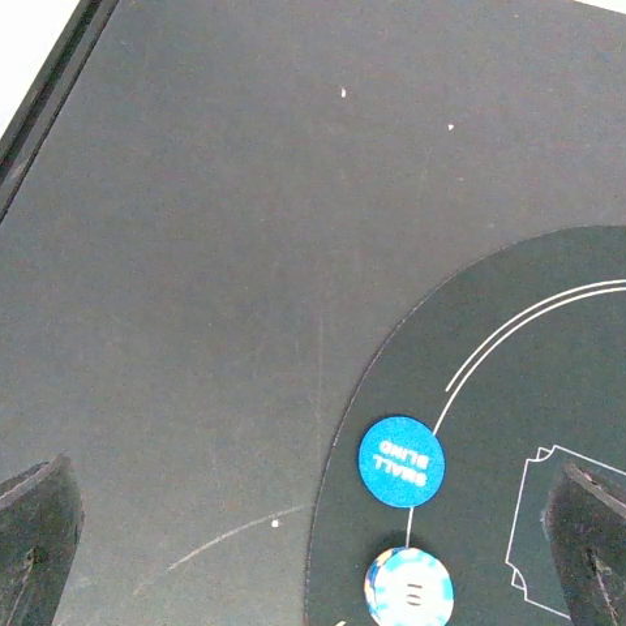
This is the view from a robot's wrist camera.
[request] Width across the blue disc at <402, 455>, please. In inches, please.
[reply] It's about 1.9 inches across.
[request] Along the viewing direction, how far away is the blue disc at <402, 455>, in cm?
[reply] It's roughly 28.2 centimeters from the lens.
